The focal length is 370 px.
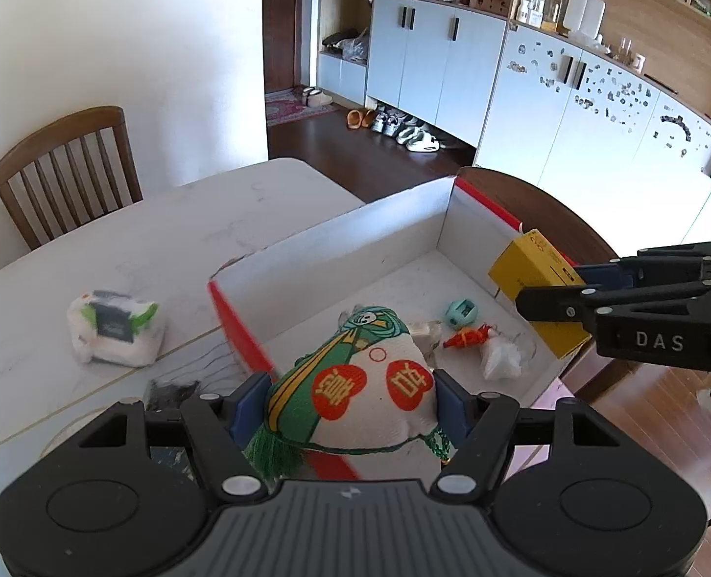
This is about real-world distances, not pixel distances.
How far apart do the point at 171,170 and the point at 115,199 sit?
24.5cm

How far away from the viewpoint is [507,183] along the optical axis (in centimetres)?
56.2

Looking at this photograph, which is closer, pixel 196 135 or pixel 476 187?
pixel 476 187

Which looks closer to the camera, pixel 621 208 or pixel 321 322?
pixel 321 322

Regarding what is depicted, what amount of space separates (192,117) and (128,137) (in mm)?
231

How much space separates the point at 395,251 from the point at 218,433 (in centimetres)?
33.7

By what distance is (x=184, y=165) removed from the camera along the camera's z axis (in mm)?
1156

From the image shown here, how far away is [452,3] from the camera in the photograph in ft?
5.435

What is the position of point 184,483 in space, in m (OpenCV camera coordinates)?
(-0.032, 0.037, 0.057)

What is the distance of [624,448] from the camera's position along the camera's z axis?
5.9 cm

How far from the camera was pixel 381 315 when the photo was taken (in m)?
0.159

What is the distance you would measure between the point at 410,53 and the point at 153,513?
2.432 metres

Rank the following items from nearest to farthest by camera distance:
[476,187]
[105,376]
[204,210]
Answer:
[105,376] < [204,210] < [476,187]

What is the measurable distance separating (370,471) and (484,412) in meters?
0.195

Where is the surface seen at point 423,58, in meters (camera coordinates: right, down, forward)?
(0.418, -1.388, 1.875)

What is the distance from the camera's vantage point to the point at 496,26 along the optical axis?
141.2 centimetres

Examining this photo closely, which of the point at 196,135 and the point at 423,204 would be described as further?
the point at 196,135

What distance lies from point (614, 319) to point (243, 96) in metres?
1.328

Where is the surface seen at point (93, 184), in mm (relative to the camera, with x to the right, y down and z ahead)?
(-807, -324, 884)

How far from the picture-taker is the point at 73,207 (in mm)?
875

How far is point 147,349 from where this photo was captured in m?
0.309

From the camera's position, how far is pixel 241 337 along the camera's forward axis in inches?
9.83

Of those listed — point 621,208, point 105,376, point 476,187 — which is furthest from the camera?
point 621,208
